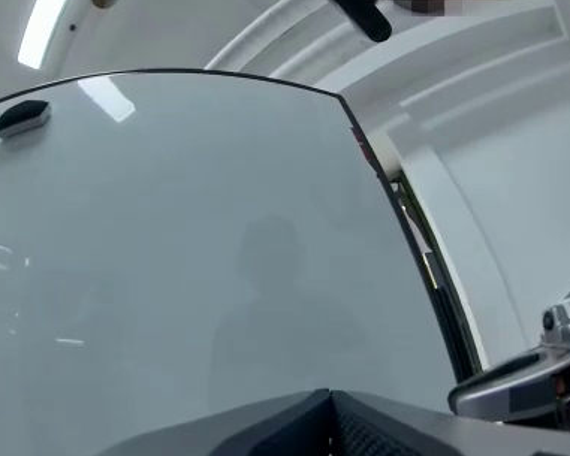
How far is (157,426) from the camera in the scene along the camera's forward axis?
15.1cm

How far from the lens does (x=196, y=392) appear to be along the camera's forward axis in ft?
0.582

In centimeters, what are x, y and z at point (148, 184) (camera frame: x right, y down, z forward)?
(-18.5, -6.4, 30.1)

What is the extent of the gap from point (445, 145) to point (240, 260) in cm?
79.7

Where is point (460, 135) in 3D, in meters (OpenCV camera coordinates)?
(0.588, -0.362, 0.647)

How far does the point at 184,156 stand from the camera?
0.342m

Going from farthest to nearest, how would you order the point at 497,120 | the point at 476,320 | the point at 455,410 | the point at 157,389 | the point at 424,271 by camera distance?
the point at 497,120, the point at 476,320, the point at 424,271, the point at 157,389, the point at 455,410

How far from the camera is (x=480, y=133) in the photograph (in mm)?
602

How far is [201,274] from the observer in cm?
24.8

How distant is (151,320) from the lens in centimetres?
20.8

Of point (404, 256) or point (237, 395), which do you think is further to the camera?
point (404, 256)

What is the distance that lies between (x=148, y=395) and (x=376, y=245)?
0.342 metres

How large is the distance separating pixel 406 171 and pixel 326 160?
433 millimetres

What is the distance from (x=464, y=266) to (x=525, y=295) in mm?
195

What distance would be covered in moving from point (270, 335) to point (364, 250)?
0.599 feet

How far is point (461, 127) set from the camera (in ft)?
2.145

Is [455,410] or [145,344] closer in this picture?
[455,410]

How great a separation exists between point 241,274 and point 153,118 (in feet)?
1.091

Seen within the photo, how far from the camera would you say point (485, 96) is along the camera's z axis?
24.89 inches

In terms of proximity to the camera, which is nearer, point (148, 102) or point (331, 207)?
point (331, 207)

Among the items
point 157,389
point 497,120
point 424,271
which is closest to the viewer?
point 157,389

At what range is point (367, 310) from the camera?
0.862 ft

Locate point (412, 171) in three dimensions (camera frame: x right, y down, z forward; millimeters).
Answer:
(406, -204, 675)
